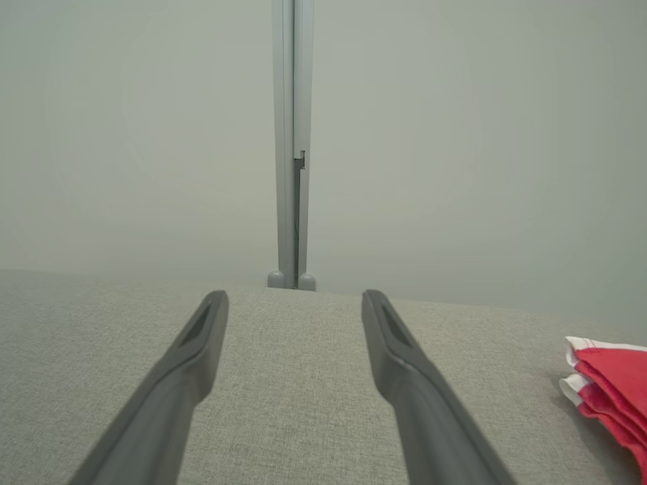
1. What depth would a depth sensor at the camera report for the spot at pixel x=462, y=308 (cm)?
approx. 39.8 cm
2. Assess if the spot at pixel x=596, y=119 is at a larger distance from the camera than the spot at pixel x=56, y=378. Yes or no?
yes
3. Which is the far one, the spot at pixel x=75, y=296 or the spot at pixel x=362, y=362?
the spot at pixel x=75, y=296
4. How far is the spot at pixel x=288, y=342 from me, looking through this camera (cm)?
approx. 29.5 cm
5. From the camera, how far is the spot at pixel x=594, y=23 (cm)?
approx. 53.8 cm
